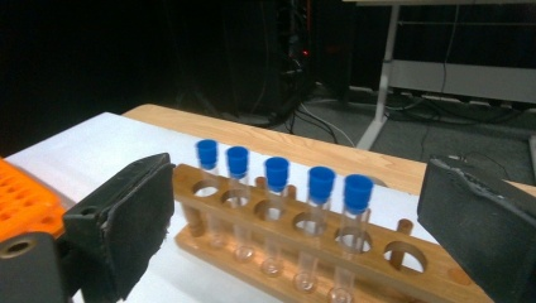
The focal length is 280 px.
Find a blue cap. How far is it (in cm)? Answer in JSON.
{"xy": [358, 182], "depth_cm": 15.6}
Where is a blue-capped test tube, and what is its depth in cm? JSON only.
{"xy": [276, 164], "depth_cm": 17.8}
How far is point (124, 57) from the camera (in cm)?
133.6
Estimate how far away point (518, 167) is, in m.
1.269
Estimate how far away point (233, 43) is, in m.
1.462
